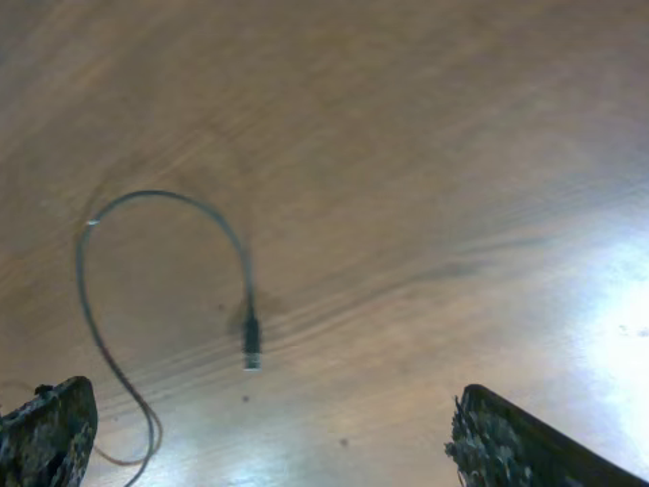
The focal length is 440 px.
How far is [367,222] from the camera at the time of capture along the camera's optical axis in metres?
0.330

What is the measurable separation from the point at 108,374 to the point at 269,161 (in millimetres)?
273

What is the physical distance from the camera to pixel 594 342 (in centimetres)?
32.5

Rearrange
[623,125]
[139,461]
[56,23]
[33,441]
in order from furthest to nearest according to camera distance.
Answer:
[139,461] → [56,23] → [623,125] → [33,441]

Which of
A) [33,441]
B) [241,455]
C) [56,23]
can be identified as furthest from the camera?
[241,455]

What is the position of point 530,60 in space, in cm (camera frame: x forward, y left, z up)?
(28.4, -12.7, 11.4)

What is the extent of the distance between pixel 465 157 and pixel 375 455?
25.8 centimetres

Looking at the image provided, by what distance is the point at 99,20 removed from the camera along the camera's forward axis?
0.323 meters

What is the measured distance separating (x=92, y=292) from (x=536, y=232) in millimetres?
374

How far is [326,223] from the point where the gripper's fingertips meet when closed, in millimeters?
246

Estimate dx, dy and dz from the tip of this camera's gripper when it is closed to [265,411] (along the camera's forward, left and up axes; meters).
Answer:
(0.299, 0.044, -0.118)

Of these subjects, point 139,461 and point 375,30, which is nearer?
point 375,30

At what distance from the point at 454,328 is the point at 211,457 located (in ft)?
0.876

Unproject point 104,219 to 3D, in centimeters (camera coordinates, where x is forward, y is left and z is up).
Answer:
(37.0, 19.4, 2.1)

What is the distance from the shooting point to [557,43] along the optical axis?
0.280 metres

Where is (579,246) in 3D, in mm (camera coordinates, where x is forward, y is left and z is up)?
(309, -169, -2)

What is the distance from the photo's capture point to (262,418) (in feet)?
1.299

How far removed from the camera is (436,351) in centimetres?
34.8

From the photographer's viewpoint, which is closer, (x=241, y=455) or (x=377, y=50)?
(x=377, y=50)

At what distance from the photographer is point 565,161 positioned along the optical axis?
0.974 feet

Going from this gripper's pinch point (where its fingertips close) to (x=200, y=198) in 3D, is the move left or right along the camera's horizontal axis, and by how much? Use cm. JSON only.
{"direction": "left", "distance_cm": 9.1}

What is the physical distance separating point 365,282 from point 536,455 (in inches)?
10.72

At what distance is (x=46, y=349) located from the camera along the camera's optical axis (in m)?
0.424

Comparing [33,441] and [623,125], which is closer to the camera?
[33,441]

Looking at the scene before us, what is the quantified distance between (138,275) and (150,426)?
163mm

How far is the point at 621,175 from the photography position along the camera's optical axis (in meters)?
0.294

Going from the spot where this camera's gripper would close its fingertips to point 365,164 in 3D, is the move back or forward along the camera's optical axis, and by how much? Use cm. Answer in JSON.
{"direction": "forward", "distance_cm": 22.4}
